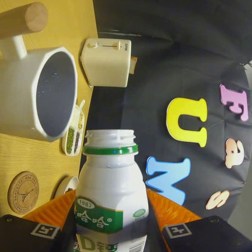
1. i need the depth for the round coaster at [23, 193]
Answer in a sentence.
The round coaster at [23, 193] is at a depth of 6.6 inches.
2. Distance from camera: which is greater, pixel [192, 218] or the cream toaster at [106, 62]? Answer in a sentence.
Given pixel [192, 218] and the cream toaster at [106, 62], the farther one from the lens is the cream toaster at [106, 62].
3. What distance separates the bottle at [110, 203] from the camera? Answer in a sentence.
From the viewpoint of this photo, the bottle at [110, 203] is 3.2 inches away.
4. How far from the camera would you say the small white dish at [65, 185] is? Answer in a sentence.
The small white dish at [65, 185] is at a depth of 13.5 inches.
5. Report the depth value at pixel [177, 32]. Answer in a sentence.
From where the picture was taken, pixel [177, 32] is about 28.5 inches away.
